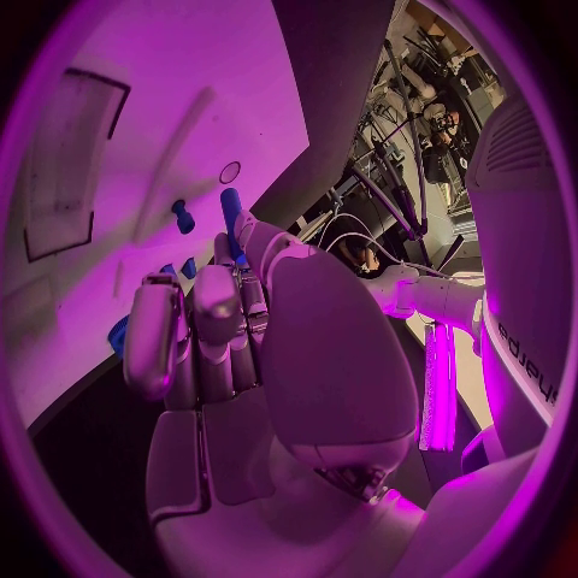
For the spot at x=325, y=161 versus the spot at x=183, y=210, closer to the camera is the spot at x=183, y=210.
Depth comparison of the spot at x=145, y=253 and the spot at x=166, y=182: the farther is the spot at x=145, y=253.
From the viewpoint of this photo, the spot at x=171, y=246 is 14.4 cm away.
